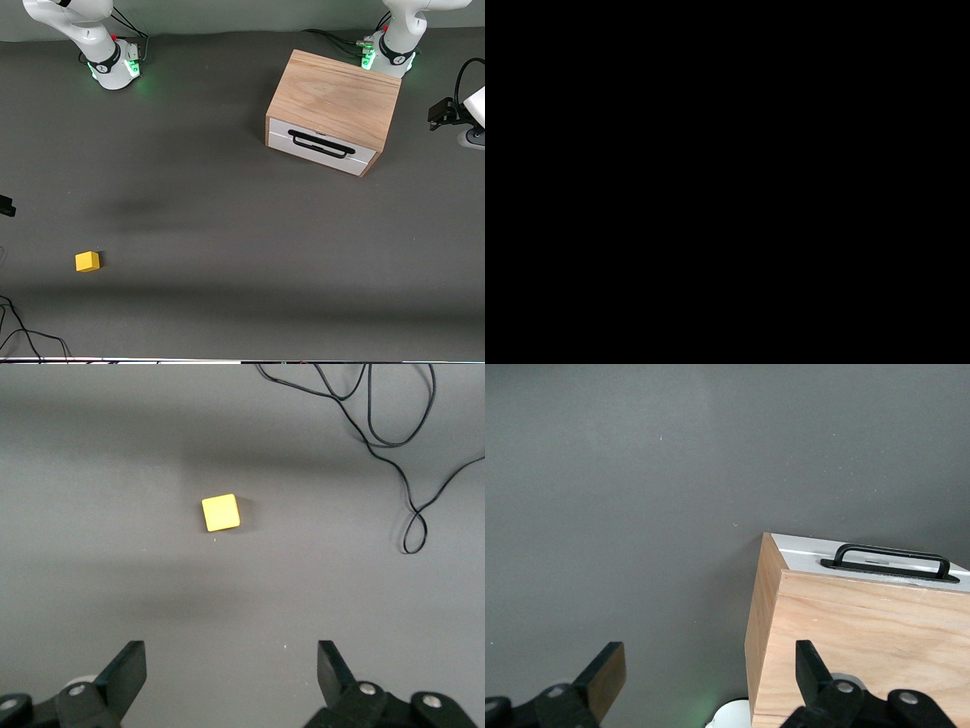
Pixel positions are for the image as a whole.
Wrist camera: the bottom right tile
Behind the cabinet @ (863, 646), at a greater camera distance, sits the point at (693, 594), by 21.1 cm.
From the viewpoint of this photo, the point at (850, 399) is 50.4 cm away.
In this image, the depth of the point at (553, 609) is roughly 61.9 cm.
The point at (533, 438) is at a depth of 52.0 cm.
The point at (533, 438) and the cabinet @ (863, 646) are 63.9 cm apart.
